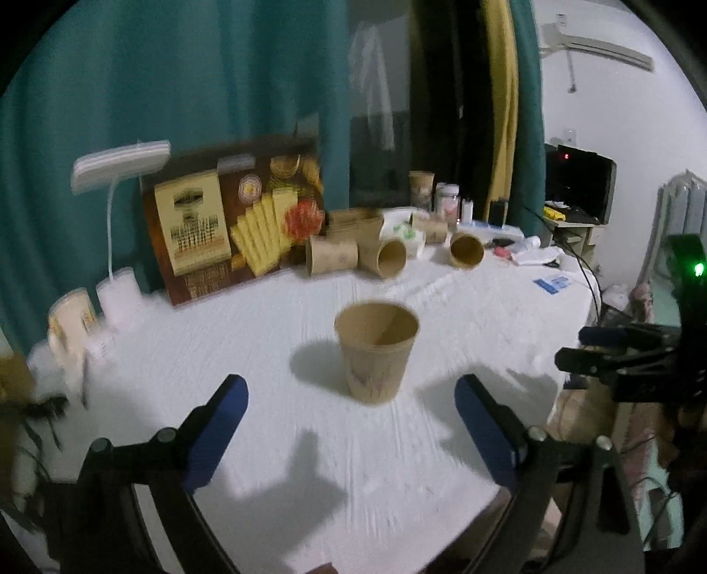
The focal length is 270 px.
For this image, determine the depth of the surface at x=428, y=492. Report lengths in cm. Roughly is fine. 17 cm
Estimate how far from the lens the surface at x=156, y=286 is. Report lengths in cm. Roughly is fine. 49 cm
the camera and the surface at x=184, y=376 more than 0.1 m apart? yes
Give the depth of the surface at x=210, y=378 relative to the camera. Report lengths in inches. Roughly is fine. 11 in
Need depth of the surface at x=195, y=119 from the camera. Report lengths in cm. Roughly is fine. 38 cm
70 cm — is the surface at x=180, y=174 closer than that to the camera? yes
